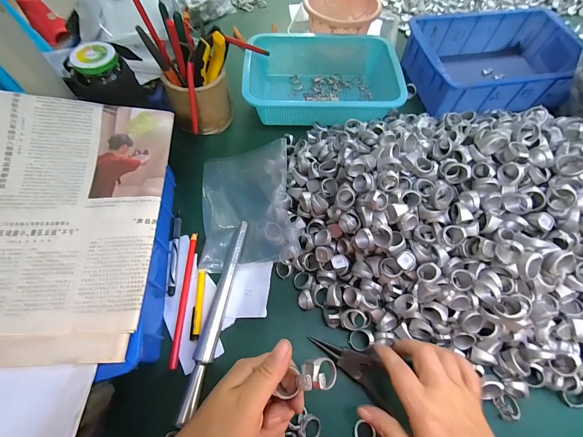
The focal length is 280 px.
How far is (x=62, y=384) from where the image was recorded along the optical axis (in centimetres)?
23.4

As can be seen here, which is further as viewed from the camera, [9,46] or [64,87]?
[64,87]

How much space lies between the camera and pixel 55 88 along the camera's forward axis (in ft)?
1.066

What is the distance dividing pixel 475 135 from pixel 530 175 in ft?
0.259

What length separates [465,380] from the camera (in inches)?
10.10

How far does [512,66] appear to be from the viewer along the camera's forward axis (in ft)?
1.941

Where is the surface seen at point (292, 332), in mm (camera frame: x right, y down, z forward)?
(1, 142, 346)

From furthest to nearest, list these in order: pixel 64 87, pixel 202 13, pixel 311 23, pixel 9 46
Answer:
1. pixel 202 13
2. pixel 311 23
3. pixel 64 87
4. pixel 9 46

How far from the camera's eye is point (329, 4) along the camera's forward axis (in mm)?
583

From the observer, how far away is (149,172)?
31.7 cm

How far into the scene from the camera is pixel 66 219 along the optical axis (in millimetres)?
290

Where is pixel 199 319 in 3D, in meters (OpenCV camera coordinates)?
(-0.112, 0.123, 0.339)

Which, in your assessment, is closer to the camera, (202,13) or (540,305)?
(540,305)

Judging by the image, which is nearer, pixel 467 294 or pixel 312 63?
pixel 467 294

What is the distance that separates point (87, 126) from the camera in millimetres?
323

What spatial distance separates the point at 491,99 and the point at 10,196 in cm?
70.5

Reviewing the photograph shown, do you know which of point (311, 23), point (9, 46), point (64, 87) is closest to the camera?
point (9, 46)

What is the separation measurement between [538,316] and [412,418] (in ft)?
0.610

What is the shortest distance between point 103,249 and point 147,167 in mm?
101

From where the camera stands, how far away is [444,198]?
34.6 cm

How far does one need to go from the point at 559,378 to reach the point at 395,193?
263 mm

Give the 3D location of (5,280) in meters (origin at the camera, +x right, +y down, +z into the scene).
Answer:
(-0.272, 0.059, 0.265)

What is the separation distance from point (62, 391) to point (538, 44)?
0.923m
